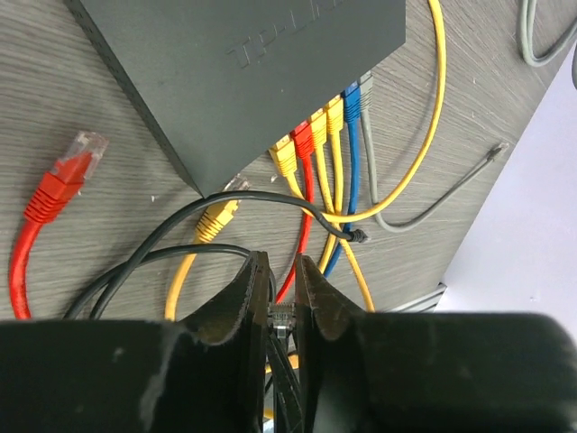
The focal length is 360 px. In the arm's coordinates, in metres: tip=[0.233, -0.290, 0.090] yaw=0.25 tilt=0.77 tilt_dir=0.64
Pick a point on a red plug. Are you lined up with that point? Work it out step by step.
Red plug: at (60, 184)
Where the gripper would land, going straight down: (202, 202)
Offset right in the picture ~ -0.059 m
Offset up in the picture ~ 0.034 m
Picture right, in the arm's axes = (cos(yaw), sin(yaw)) = (cos(0.25), sin(0.25)) = (0.969, 0.247)
Picture up, in the arm's axes = (-sin(yaw), cos(yaw)) = (-0.247, 0.969)
Move = offset right * picture right + offset up * picture up = -0.059 * (0.969, 0.247) + 0.034 * (-0.247, 0.969) = (-0.066, 0.018) m
New position = tip + move = (0.233, -0.290) + (-0.066, 0.018) = (0.167, -0.272) m
Length of the move = sqrt((-0.066)**2 + 0.018**2) = 0.068 m
Lined up (within 0.02 m)? 0.068 >= 0.02, so no
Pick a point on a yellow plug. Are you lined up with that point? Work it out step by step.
Yellow plug: at (317, 121)
Where the gripper would land, going straight down: (202, 202)
Offset right in the picture ~ 0.079 m
Offset up in the picture ~ 0.027 m
Picture right, in the arm's axes = (cos(yaw), sin(yaw)) = (cos(0.25), sin(0.25)) = (0.969, 0.247)
Picture up, in the arm's axes = (-sin(yaw), cos(yaw)) = (-0.247, 0.969)
Move = offset right * picture right + offset up * picture up = 0.079 * (0.969, 0.247) + 0.027 * (-0.247, 0.969) = (0.070, 0.046) m
New position = tip + move = (0.233, -0.290) + (0.070, 0.046) = (0.303, -0.244) m
Length of the move = sqrt(0.070**2 + 0.046**2) = 0.084 m
Lined up (within 0.02 m)? 0.084 >= 0.02, so no
